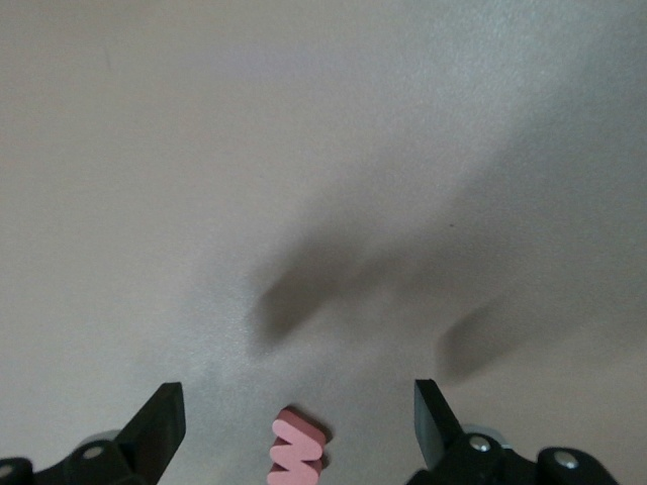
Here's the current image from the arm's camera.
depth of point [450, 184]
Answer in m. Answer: 0.150 m.
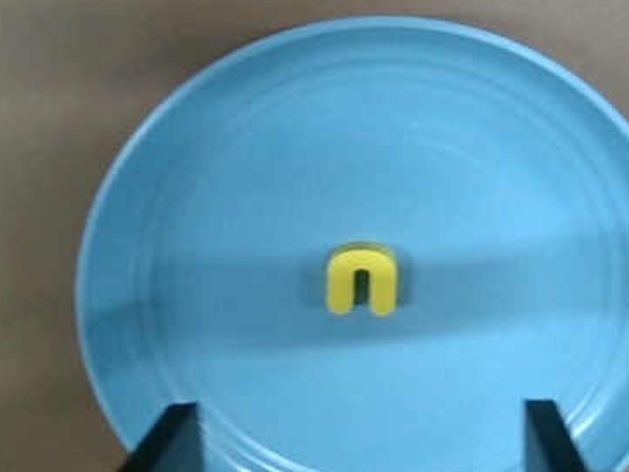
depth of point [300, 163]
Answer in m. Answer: 0.221 m.
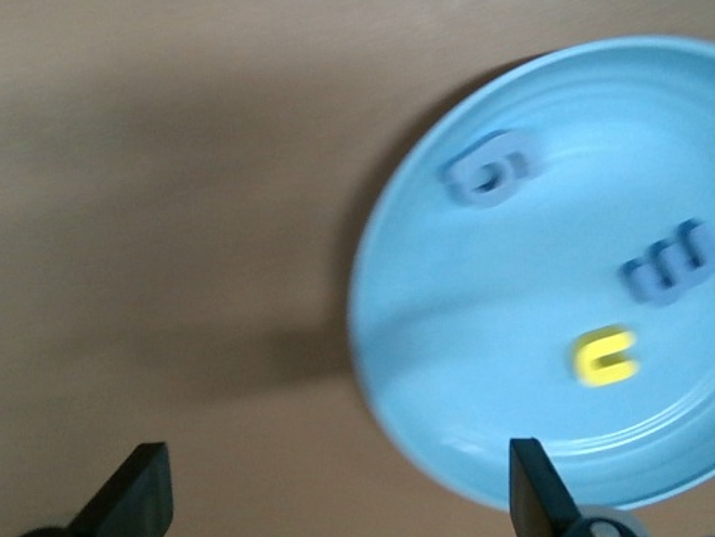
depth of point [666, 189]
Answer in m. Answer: 0.222 m.
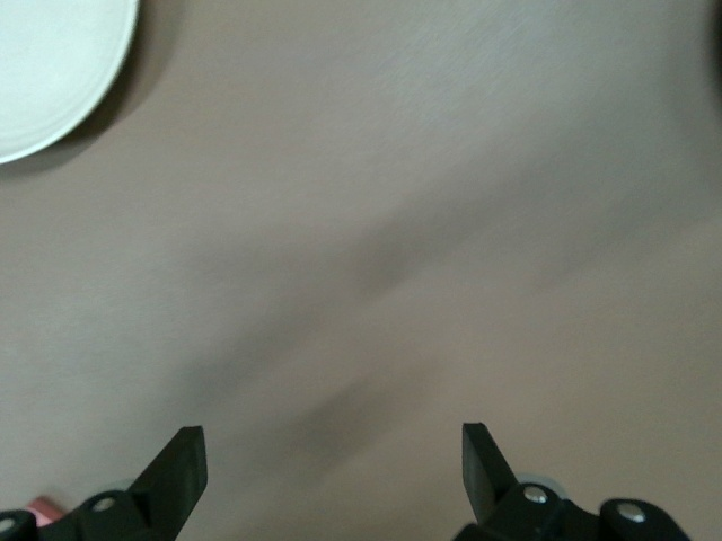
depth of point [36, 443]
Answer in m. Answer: 0.275 m.
